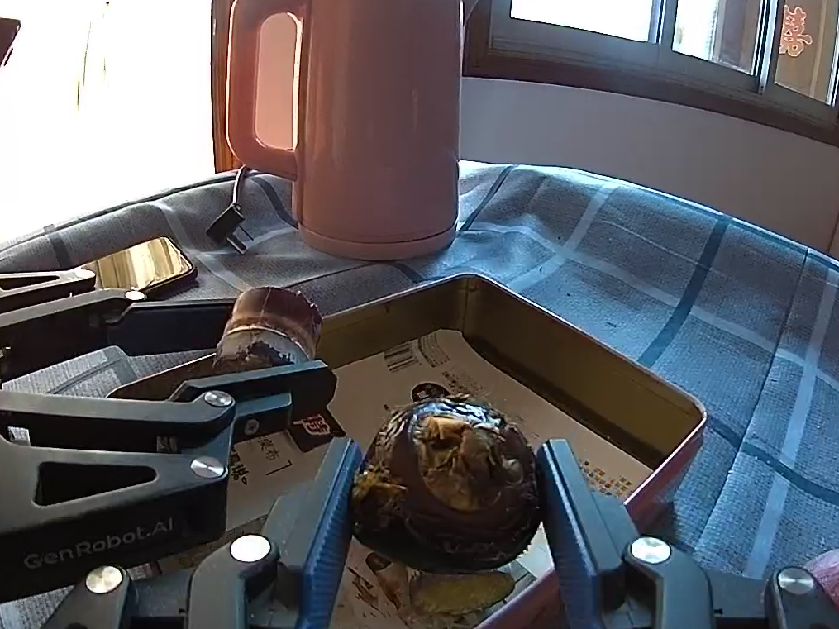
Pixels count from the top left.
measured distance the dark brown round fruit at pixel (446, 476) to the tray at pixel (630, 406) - 14.3 cm.
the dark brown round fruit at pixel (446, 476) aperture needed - 3.9 cm.
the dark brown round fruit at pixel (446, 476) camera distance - 10.1 cm.
